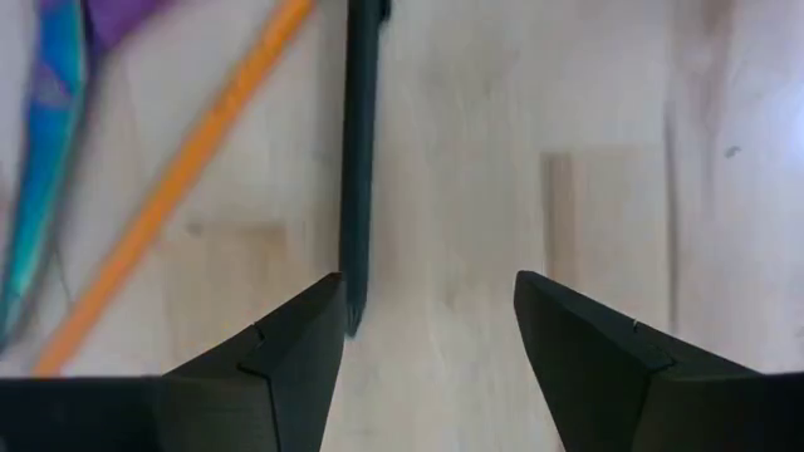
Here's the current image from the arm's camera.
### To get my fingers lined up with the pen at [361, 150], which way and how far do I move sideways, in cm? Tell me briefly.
Looks like 2.3 centimeters to the left.

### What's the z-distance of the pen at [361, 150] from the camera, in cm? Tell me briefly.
About 13.1 centimeters.

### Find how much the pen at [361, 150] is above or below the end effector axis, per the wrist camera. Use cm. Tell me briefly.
3.2 centimeters up in the wrist view.

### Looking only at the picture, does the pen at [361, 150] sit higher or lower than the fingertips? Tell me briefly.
In the picture, the pen at [361, 150] appears higher than the fingertips.

